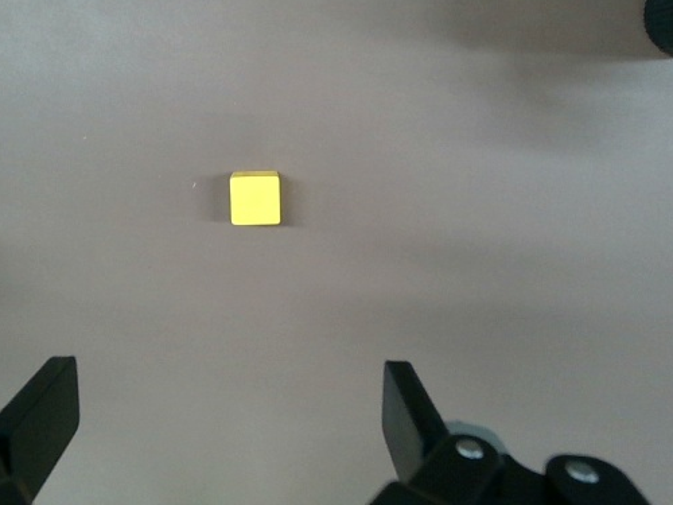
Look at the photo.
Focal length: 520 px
Find the depth of the yellow block. [inches]
20.8 inches
Please tell me how far I should go up or down in the end effector's frame to center on the yellow block. [inches]
0.1 inches up
